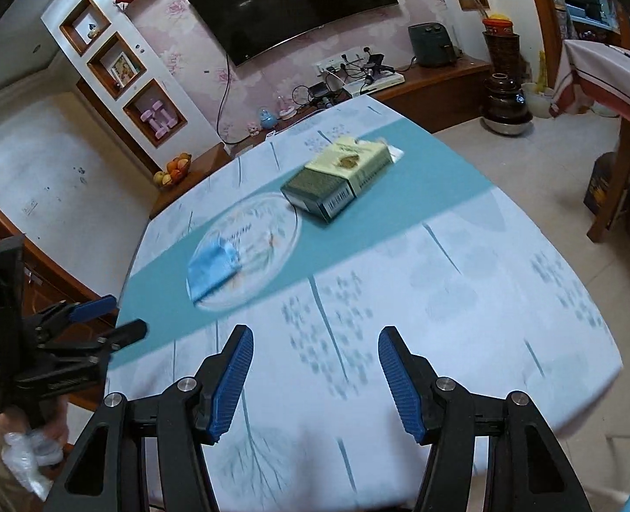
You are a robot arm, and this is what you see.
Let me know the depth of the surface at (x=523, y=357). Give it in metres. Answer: 0.135m.
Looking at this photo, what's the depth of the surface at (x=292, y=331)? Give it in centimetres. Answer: 23.7cm.
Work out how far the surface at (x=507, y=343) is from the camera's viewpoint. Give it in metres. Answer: 0.148m.
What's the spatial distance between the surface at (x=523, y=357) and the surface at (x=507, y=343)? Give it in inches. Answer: 0.7in.
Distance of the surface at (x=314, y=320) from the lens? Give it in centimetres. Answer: 23.4cm.
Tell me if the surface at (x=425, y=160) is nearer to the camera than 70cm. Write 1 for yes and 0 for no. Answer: 1
